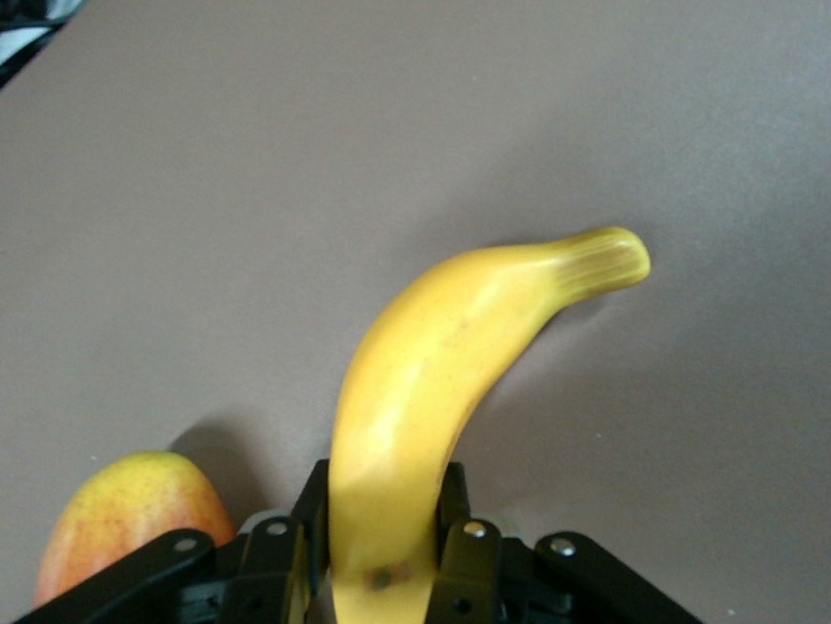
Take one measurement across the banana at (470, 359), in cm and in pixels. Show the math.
True size ≈ 10.4 cm
Opposite edges: (332, 571), (546, 244)
Size in pixels = √((546 - 332)² + (571 - 244)²) = 391 px
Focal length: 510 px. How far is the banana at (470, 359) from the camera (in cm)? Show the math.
Depth = focal length · true size / size in pixels = 510 · 10.4 / 391 = 13.6 cm
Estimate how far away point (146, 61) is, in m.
0.196
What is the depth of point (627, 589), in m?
0.096
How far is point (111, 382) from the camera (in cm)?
19.5
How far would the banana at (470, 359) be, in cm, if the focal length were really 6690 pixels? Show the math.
Depth = focal length · true size / size in pixels = 6690 · 10.4 / 391 = 177.9 cm
